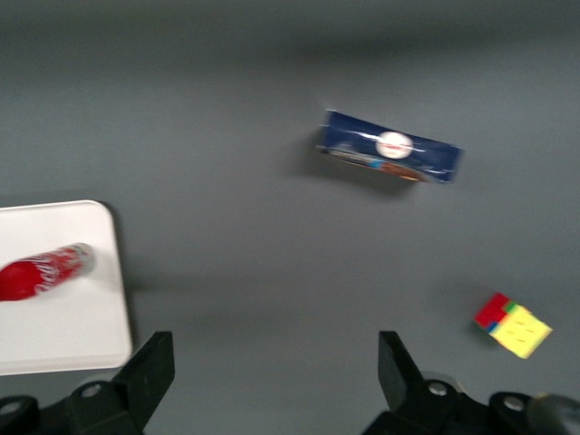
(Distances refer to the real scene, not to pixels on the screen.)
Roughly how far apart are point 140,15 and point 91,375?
1.844 feet

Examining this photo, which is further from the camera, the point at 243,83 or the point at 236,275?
the point at 236,275

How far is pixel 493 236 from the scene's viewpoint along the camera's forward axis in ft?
1.691

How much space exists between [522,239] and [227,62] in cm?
50.5

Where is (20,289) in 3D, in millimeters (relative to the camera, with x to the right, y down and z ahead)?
(-331, 87, 418)

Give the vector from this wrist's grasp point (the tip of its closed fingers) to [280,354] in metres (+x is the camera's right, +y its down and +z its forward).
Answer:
(-0.012, 0.162, 0.393)

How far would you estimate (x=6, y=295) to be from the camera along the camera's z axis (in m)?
0.414

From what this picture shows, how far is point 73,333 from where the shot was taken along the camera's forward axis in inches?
21.72

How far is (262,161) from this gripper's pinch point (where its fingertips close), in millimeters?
386

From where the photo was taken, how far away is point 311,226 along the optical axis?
1.716 feet

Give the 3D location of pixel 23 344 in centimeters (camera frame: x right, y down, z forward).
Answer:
(-43.7, 20.5, 55.7)

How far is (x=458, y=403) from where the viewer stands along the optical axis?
90 mm

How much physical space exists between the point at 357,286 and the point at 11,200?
54.9cm

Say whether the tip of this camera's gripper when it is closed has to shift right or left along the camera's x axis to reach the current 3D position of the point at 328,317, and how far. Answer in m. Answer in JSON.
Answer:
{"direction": "right", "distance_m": 0.062}

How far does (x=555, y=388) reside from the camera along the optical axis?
539mm

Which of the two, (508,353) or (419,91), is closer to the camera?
(419,91)

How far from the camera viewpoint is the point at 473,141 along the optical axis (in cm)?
50.1

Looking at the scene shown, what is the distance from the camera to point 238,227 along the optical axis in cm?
52.7

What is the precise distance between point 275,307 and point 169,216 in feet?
0.702

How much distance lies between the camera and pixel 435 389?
0.306 feet

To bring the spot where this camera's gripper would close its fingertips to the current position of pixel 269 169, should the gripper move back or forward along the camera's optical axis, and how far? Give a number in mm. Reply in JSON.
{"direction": "forward", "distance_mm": 361}

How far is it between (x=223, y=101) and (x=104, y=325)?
0.395 metres

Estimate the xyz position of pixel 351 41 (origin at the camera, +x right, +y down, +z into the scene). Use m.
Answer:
(0.080, -0.250, 0.491)

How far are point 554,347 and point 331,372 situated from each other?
34.5cm

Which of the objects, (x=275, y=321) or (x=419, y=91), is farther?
(x=275, y=321)
